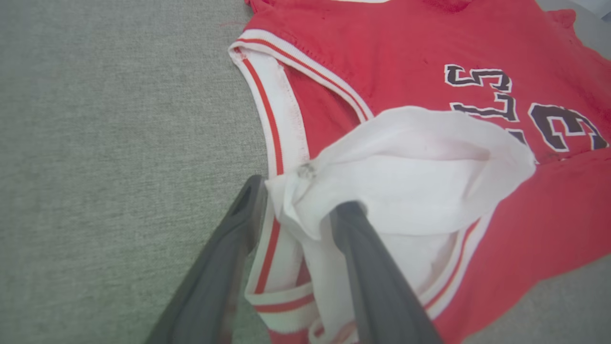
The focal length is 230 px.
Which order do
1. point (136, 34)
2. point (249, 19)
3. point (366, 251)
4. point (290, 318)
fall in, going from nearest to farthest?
point (366, 251), point (290, 318), point (136, 34), point (249, 19)

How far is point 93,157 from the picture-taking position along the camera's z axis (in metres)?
0.11

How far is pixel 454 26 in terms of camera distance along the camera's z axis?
8.42 inches

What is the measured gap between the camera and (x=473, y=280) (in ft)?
0.39

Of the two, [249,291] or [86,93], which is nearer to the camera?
[249,291]

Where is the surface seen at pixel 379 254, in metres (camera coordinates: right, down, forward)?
(0.021, 0.026, 0.067)

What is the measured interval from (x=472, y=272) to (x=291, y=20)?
0.20 meters

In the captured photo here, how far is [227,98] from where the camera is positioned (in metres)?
0.14

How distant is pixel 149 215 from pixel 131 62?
0.325ft

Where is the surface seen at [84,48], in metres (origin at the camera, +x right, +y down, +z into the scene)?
(-0.139, -0.073, 0.141)

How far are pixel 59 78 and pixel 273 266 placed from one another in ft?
0.53

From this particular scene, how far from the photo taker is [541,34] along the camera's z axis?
0.23 meters

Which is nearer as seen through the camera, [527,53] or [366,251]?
[366,251]

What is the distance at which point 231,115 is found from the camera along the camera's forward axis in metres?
0.14

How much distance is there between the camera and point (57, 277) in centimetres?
9.2

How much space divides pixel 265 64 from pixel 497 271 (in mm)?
180

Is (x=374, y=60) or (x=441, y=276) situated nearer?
(x=441, y=276)

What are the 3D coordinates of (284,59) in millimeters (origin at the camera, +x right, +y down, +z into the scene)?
(-13, -67, 149)

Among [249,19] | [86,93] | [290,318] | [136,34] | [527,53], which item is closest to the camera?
[290,318]

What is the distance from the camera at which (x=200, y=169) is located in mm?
120

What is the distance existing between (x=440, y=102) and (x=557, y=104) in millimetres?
123

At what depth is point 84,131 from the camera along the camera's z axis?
11.8cm
